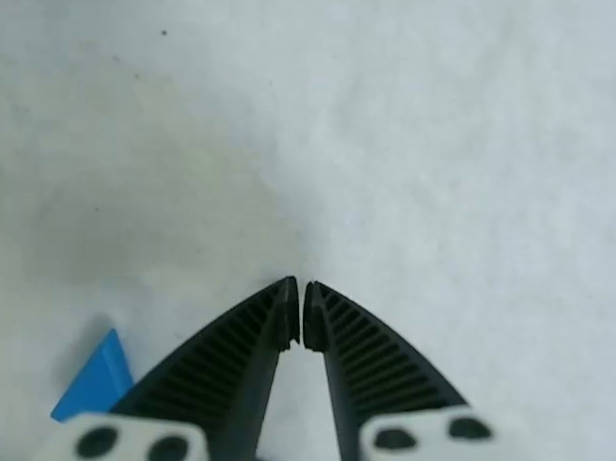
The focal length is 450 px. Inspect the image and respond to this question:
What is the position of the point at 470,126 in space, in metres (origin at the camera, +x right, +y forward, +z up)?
(0.038, 0.104, 0.024)

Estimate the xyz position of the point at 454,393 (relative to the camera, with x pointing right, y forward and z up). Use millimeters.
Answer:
(27, 82, -30)

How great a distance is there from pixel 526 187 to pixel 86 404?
13.5 centimetres

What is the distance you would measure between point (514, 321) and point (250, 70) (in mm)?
95

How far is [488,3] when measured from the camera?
0.10 metres

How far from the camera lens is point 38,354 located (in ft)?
0.46

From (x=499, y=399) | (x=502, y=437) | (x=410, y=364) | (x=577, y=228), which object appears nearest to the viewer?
(x=502, y=437)

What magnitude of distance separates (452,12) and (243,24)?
0.149 ft

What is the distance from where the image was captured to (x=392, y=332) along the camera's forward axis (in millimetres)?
100

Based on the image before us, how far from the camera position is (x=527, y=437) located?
0.452 ft

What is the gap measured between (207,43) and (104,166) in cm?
4.1

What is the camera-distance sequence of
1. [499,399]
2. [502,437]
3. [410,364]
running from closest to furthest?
[502,437], [410,364], [499,399]

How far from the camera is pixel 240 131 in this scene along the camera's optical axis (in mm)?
109

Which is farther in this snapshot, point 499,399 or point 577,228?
point 499,399

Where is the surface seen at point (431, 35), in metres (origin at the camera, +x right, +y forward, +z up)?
(0.027, 0.098, 0.043)

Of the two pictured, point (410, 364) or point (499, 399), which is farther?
point (499, 399)

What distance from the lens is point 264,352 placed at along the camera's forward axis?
101 millimetres

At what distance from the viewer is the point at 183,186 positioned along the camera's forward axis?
0.12 m

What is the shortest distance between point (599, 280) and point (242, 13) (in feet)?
0.36

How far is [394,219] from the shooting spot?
0.12m

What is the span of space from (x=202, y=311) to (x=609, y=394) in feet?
0.40

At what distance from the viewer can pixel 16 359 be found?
0.14 m

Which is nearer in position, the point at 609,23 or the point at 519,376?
the point at 609,23
